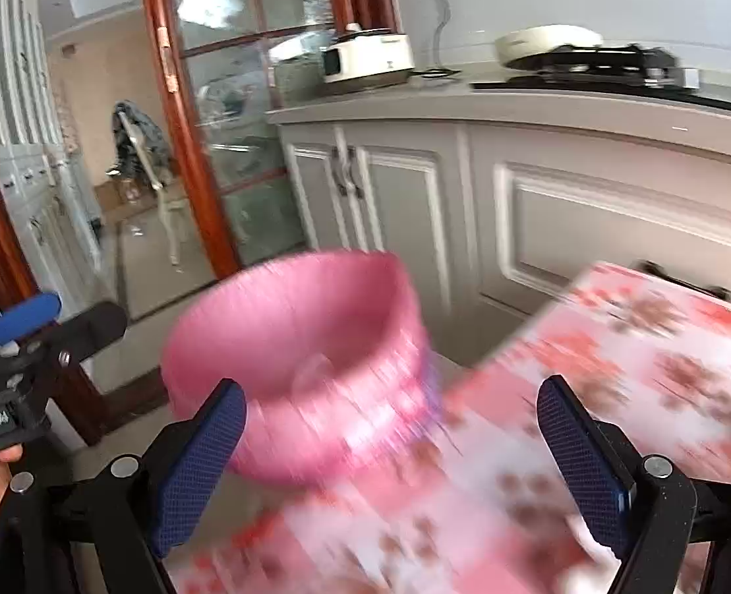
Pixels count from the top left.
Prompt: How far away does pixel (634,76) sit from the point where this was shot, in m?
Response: 0.469 m

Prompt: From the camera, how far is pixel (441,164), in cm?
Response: 67.0 cm

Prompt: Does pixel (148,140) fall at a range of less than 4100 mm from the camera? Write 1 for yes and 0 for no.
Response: 1

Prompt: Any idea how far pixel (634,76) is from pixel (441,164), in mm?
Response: 372 mm

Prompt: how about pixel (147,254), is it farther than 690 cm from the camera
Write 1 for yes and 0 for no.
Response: 0

